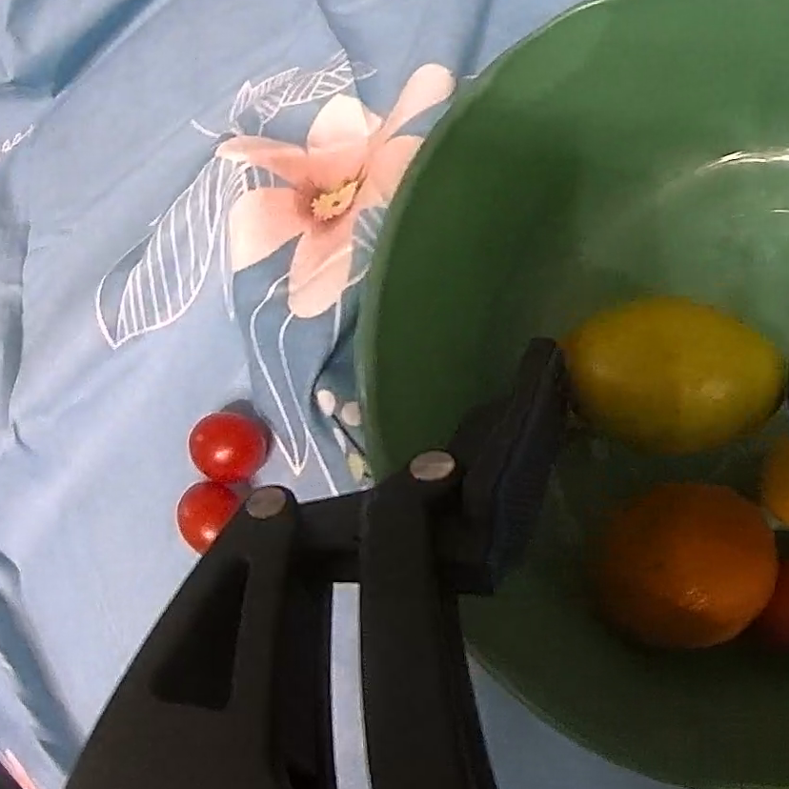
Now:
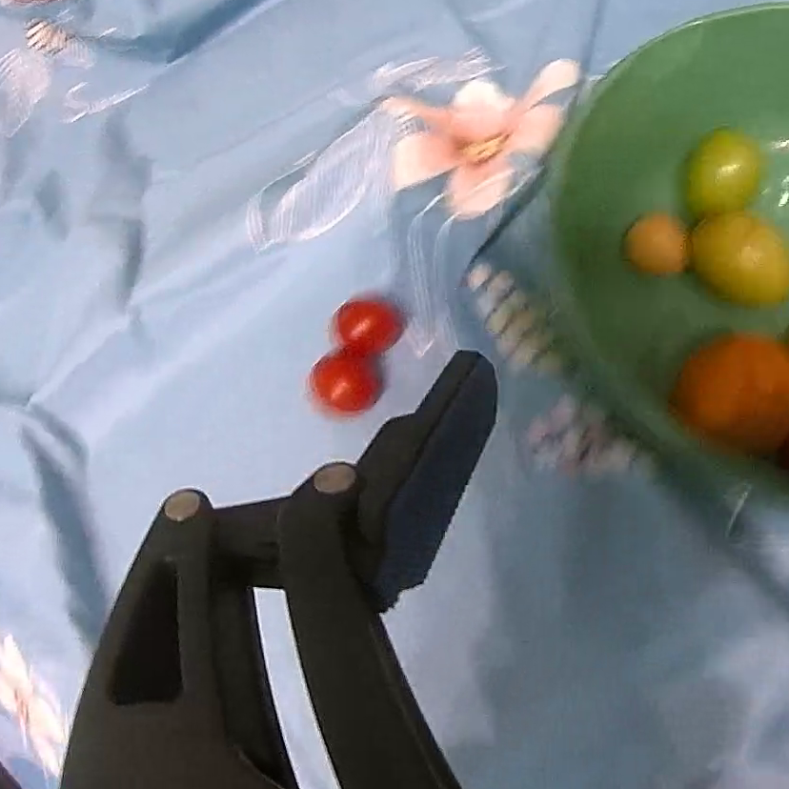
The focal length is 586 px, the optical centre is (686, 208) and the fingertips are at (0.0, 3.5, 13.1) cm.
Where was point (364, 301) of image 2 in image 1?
[220, 415]
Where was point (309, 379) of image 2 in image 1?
[179, 513]
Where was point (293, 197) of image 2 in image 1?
[136, 283]
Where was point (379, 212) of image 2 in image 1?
[224, 299]
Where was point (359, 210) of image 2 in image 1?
[204, 296]
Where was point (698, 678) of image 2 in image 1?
out of view
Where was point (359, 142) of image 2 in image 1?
[199, 202]
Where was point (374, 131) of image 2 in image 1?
[212, 187]
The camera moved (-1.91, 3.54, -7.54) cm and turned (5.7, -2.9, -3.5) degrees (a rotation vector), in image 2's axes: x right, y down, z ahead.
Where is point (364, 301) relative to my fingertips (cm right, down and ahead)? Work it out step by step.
In image 1: (220, 415)
Lens distortion: too large to triangulate
Depth by eye ~ 21.3 cm
Right of the camera ~ -13.3 cm
Down from the camera ~ 3.8 cm
From the fingertips = (right, down, depth) - fingertips = (-13.3, 3.8, 21.3) - (0.0, 3.5, 13.1) = (-13.3, 0.3, 8.2) cm
Would the fingertips close on that exact spot? no
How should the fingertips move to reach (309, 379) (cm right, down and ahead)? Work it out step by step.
In image 1: (179, 513)
Lens distortion: too large to triangulate
Depth by eye ~ 19.3 cm
Right of the camera ~ -15.2 cm
Down from the camera ~ 6.9 cm
From the fingertips = (right, down, depth) - fingertips = (-15.2, 6.9, 19.3) - (0.0, 3.5, 13.1) = (-15.2, 3.4, 6.2) cm
Would the fingertips close on that exact spot? no
